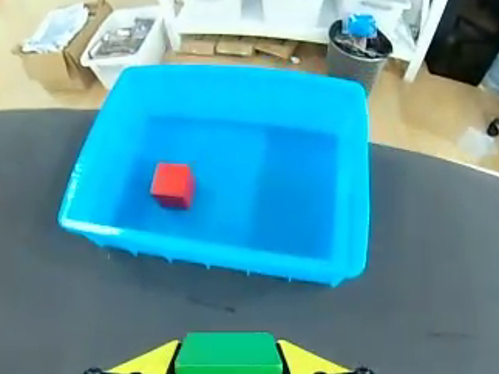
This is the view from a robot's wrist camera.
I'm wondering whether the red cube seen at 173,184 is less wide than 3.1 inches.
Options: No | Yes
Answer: Yes
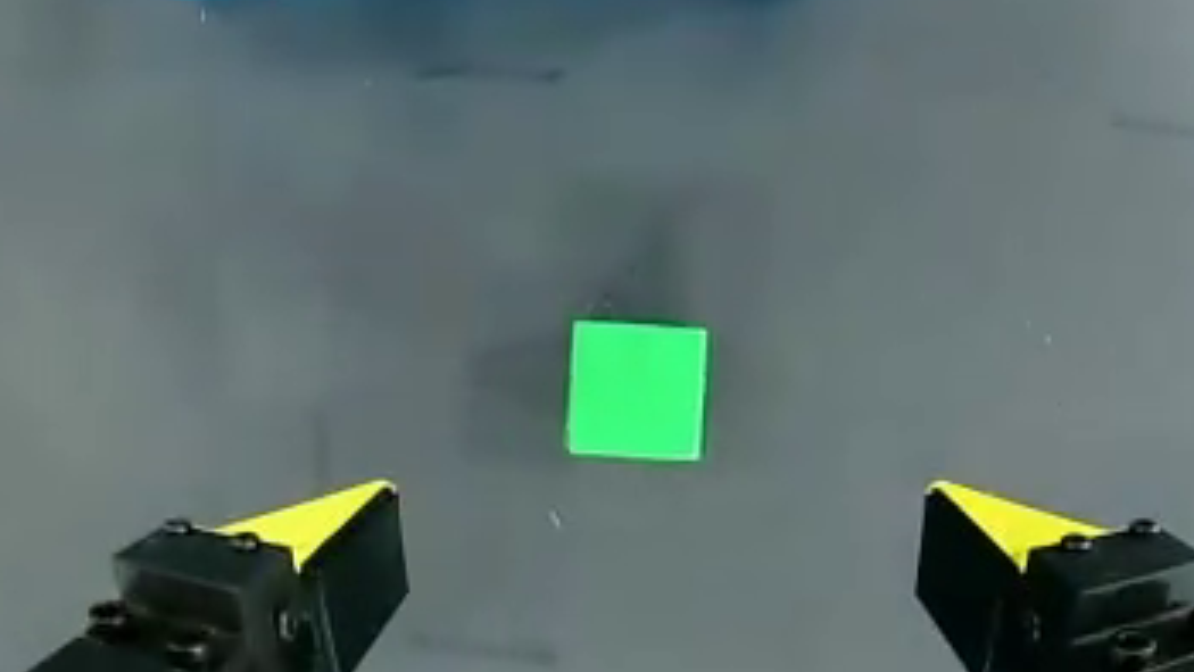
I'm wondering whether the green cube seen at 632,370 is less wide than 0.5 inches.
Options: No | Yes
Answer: No
